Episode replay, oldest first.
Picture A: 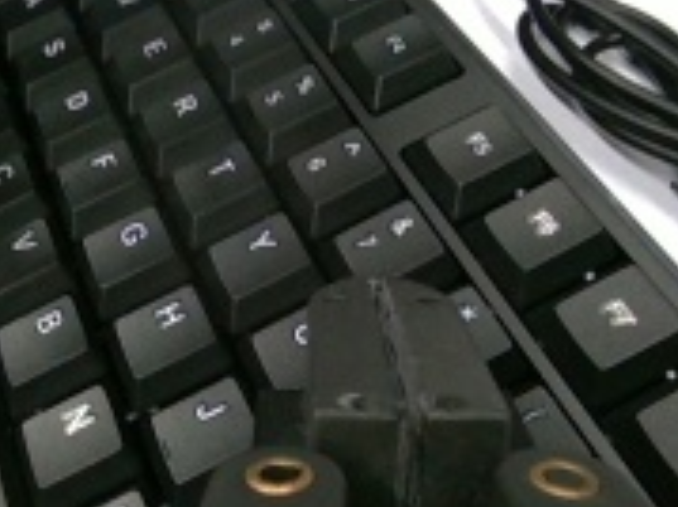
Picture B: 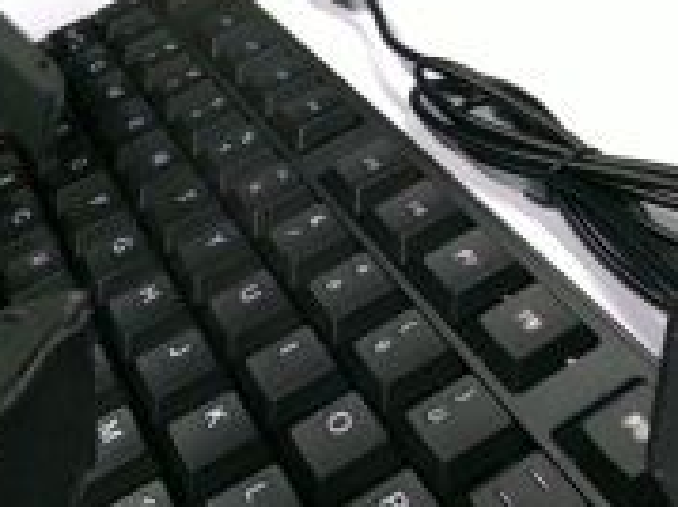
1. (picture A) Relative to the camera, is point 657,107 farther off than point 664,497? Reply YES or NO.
YES
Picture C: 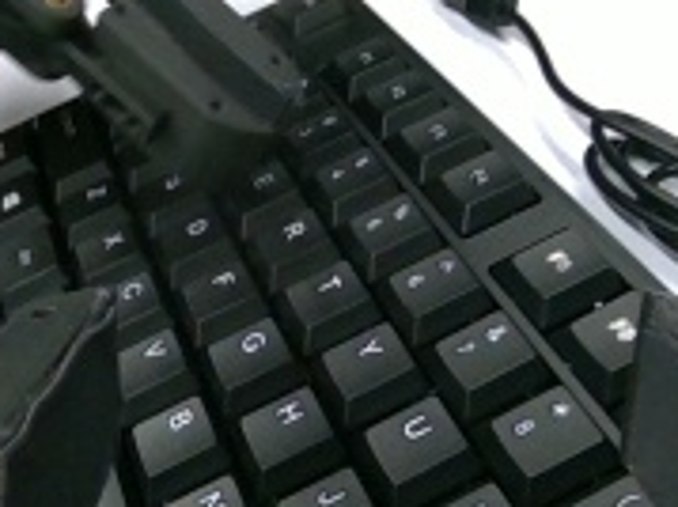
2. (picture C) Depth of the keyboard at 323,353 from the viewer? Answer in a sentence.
The keyboard at 323,353 sits about 6.4 in away.
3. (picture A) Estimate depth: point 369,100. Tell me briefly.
Estimated at 6.1 in.
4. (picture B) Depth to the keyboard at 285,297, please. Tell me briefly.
7.0 in, roughly.
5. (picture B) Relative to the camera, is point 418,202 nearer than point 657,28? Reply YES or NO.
YES
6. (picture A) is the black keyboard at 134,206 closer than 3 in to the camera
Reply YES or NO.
NO
